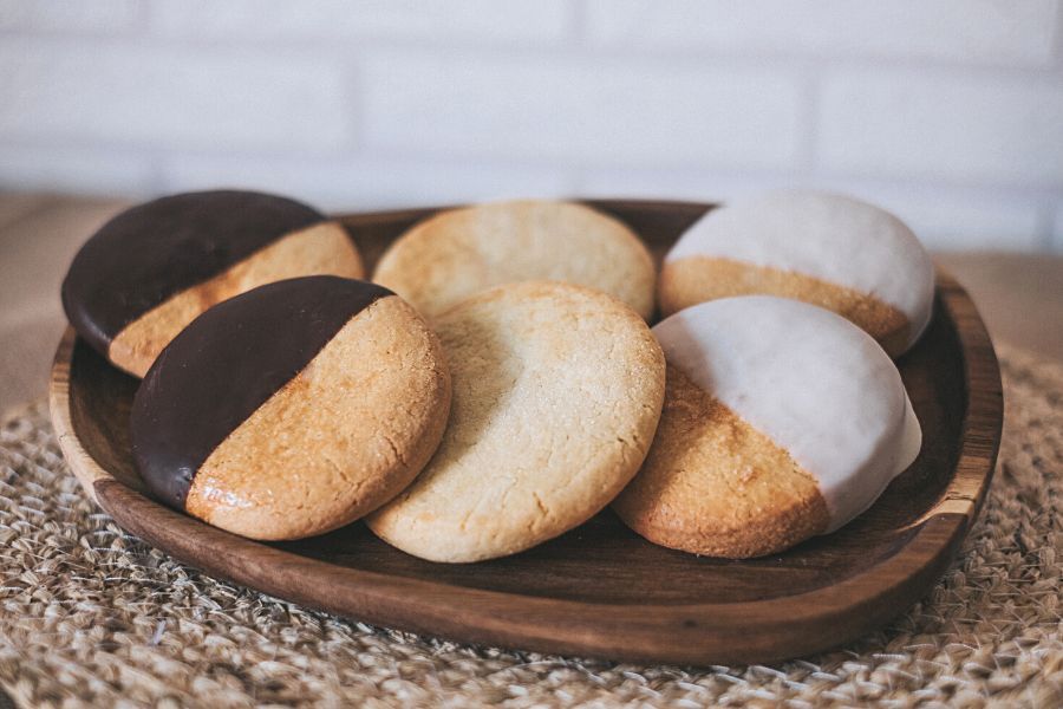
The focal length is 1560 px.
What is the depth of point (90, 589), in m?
0.402
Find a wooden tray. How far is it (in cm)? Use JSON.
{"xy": [604, 555], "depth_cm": 39.5}
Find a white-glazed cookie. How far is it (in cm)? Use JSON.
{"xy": [767, 428], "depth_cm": 40.3}
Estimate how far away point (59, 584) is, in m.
0.404
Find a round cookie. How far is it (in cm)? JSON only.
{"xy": [293, 408], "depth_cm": 40.0}
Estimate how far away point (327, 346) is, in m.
0.411
